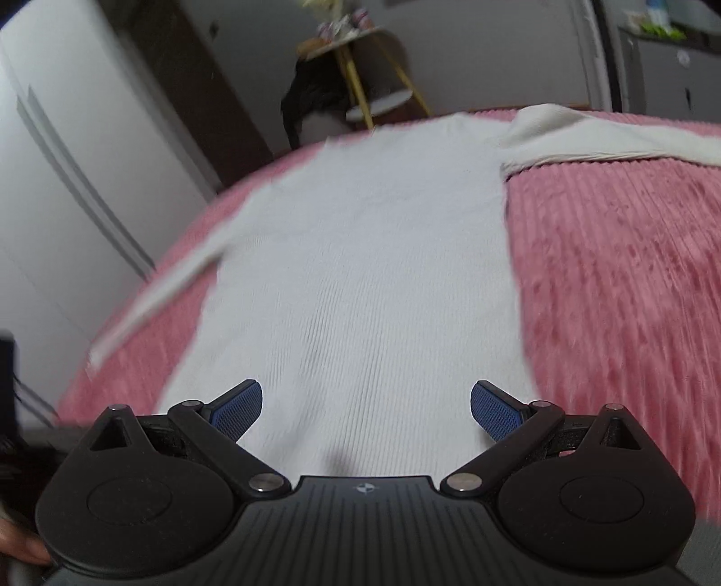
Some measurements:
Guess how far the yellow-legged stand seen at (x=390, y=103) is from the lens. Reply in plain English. From the lens, the yellow-legged stand seen at (x=390, y=103) is about 153.9 cm away.
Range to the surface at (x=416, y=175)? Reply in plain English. The surface at (x=416, y=175) has a depth from the camera of 39.9 cm.
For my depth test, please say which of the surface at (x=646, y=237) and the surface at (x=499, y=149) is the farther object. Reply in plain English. Of the surface at (x=646, y=237) and the surface at (x=499, y=149), the more remote from the camera is the surface at (x=499, y=149).
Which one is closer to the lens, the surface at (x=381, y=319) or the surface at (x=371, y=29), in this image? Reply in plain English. Looking at the surface at (x=381, y=319) and the surface at (x=371, y=29), what sits nearer the lens is the surface at (x=381, y=319).
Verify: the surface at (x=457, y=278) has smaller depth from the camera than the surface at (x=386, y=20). yes
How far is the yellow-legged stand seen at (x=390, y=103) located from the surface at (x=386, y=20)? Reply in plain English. Measured point to point, the yellow-legged stand seen at (x=390, y=103) and the surface at (x=386, y=20) are 52.8 cm apart.
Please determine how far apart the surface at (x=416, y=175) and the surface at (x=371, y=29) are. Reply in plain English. The estimated distance from the surface at (x=371, y=29) to the surface at (x=416, y=175) is 137.7 cm.
